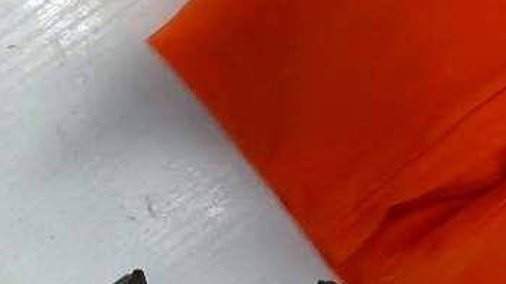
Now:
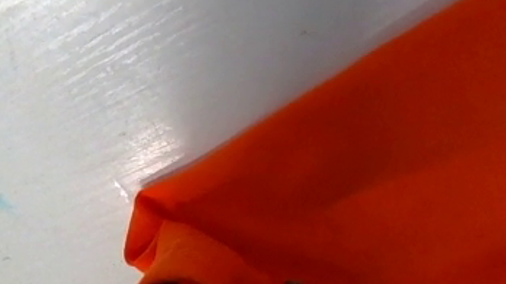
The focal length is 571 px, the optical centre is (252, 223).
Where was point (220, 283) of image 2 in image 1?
moved
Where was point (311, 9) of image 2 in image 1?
out of view
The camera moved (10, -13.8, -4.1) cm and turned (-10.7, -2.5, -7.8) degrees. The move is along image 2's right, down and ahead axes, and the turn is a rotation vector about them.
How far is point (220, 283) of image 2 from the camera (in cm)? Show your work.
Same point in image 1: it moved, so can't triangulate
Depth ≈ 15.3 cm
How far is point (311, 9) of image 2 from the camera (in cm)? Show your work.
Same point in image 1: out of view, so can't triangulate
Depth ≈ 13.8 cm
